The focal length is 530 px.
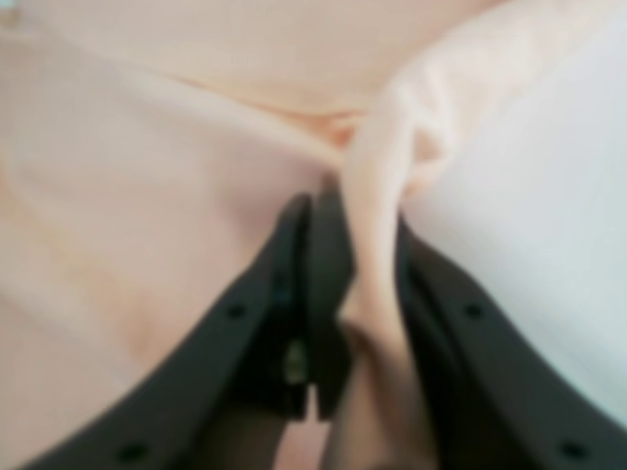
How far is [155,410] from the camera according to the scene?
0.065 meters

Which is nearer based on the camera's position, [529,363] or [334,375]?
[529,363]

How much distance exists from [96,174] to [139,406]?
0.470 feet

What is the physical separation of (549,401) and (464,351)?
1.4 centimetres

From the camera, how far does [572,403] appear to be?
0.062 m

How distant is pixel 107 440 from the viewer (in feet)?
0.199

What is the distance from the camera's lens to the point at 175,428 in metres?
0.061

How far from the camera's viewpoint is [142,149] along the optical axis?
183 millimetres

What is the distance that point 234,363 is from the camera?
0.073 metres

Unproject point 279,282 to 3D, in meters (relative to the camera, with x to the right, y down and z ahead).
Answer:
(-0.006, 0.008, 0.093)

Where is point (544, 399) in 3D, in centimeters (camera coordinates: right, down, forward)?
(2.8, 2.0, 6.2)

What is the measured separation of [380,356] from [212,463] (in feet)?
0.113

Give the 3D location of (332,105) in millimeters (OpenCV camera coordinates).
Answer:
(6, -36, 152)

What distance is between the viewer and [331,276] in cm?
9.6

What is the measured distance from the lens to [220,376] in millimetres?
71

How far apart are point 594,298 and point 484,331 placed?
41 millimetres

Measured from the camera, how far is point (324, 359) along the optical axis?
94mm

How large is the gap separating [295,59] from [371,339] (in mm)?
98

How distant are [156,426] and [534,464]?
1.67 inches
